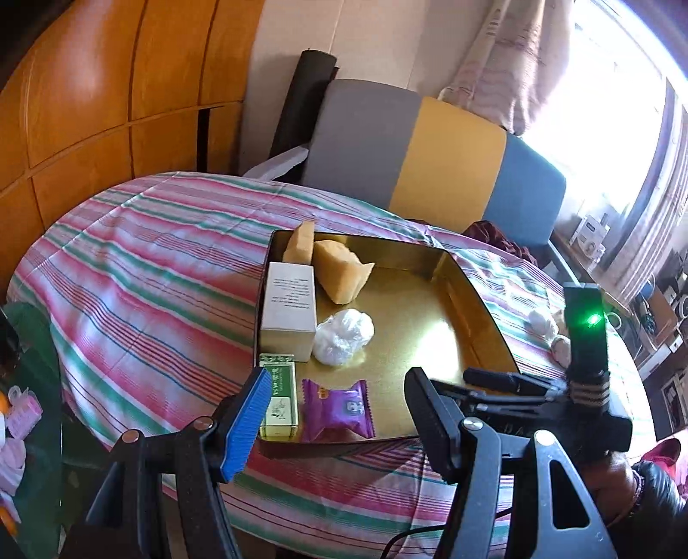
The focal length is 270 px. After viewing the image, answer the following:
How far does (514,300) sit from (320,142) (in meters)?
0.897

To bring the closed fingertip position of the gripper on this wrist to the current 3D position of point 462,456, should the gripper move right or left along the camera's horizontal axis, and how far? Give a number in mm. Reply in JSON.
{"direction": "right", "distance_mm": 38}

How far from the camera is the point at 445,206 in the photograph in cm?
93.9

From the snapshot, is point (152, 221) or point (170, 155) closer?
point (152, 221)

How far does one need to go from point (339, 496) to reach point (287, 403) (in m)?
0.093

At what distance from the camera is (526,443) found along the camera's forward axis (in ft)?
0.207

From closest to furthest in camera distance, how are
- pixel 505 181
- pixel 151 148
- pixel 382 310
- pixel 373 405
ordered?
pixel 373 405 → pixel 382 310 → pixel 151 148 → pixel 505 181

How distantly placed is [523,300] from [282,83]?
1373mm

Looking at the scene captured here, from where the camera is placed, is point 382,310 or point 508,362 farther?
point 382,310

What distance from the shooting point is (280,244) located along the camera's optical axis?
341mm

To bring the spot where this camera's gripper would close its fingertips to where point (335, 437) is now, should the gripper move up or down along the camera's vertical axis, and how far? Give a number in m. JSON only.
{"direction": "down", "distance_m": 0.083}

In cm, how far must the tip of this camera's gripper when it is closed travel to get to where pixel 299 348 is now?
12.3

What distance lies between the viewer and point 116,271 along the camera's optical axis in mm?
290

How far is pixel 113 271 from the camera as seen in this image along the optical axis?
0.288 m

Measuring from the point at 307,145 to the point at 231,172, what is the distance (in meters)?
0.533

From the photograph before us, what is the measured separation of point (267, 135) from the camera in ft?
3.801

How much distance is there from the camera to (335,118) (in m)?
0.861

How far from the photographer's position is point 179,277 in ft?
1.039

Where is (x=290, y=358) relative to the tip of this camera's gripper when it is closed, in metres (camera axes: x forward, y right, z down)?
(0.100, -0.042, 0.018)

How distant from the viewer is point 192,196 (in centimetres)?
48.3

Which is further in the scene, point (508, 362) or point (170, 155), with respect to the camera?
point (170, 155)

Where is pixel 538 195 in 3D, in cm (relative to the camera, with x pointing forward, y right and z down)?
(81.5, 85.3, -44.6)

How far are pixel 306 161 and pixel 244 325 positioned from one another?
907 millimetres

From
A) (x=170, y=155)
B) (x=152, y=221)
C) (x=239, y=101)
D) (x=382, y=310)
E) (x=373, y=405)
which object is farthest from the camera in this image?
(x=239, y=101)

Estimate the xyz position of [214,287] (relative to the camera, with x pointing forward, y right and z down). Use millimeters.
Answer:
(317, -161, -16)

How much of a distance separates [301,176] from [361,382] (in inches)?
38.89

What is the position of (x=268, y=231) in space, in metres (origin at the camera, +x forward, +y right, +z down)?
(0.430, -0.119, -0.118)
